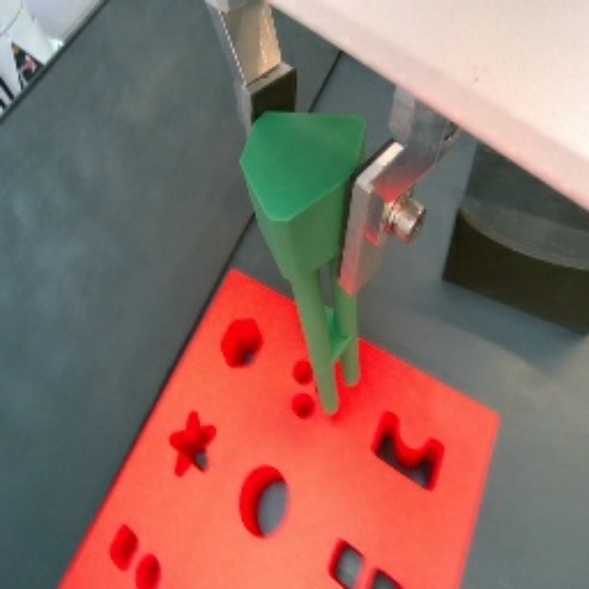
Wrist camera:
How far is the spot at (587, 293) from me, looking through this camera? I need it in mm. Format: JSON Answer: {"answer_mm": 267}
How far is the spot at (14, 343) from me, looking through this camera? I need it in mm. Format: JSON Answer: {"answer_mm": 291}
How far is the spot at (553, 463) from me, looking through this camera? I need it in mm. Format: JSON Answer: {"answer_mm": 266}
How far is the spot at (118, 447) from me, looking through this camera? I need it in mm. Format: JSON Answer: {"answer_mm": 326}
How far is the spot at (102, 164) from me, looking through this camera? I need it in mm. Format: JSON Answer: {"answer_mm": 333}
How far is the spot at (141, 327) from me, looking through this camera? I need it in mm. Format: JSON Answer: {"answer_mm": 343}
